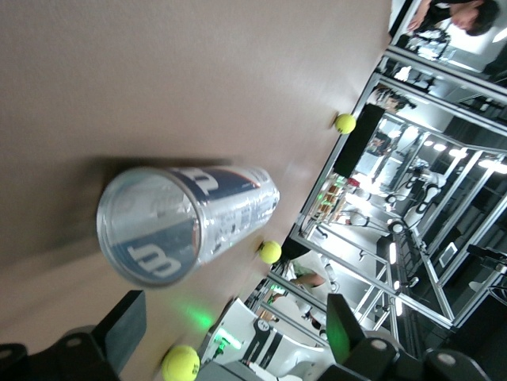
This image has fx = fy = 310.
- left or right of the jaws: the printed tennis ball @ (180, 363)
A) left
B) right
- A)
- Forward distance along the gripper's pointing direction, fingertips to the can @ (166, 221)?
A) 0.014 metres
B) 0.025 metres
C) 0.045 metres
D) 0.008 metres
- C)
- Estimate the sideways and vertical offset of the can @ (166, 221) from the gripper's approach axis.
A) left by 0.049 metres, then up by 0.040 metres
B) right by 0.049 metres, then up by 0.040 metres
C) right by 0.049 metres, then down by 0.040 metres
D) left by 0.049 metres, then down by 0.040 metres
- A)
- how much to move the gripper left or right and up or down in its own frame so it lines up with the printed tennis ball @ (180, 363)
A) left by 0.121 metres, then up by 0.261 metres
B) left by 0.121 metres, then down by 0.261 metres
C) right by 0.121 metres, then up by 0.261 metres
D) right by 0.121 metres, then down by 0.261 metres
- B)
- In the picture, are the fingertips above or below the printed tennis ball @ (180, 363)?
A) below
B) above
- B)
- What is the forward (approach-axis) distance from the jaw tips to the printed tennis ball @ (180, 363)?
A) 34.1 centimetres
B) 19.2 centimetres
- A)
